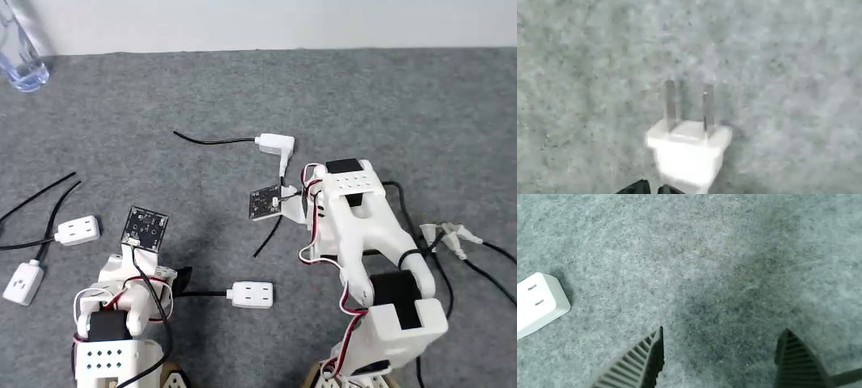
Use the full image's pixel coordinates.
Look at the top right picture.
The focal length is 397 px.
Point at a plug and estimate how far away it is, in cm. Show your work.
Pixel: (690, 151)
Edges: (653, 126), (724, 150)
Apparent span = sqrt((724 - 653)**2 + (150 - 126)**2) = 75 px
True span ~ 2.5 cm
Depth = focal length * true span / apparent span = 397 * 2.5 / 75 = 13.2 cm
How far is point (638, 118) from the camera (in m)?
0.132
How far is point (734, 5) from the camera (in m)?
0.110
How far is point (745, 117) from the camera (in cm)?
12.5
